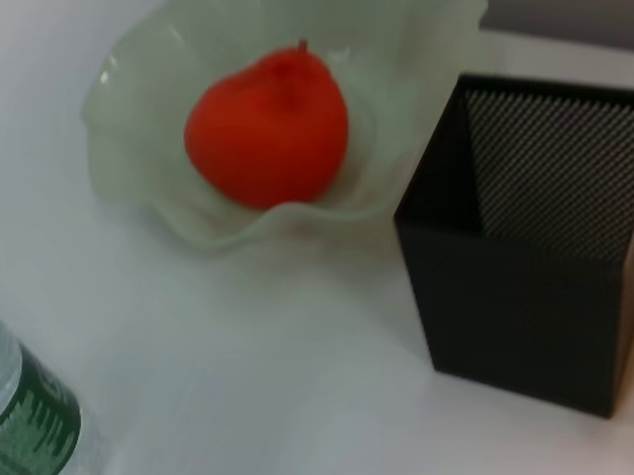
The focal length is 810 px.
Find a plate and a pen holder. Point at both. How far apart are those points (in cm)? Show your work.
Plate: pixel (142, 99), depth ~ 46.7 cm
Pen holder: pixel (530, 247), depth ~ 24.9 cm
Gap across the image ~ 16.4 cm
Depth gap = 46.7 - 24.9 = 21.8 cm
Distance = sqrt(gap across the image**2 + depth gap**2) = sqrt(16.4**2 + 21.8**2) = 27.3 cm
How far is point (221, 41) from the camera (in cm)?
48.6
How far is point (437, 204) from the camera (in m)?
0.30
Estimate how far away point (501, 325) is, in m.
0.29
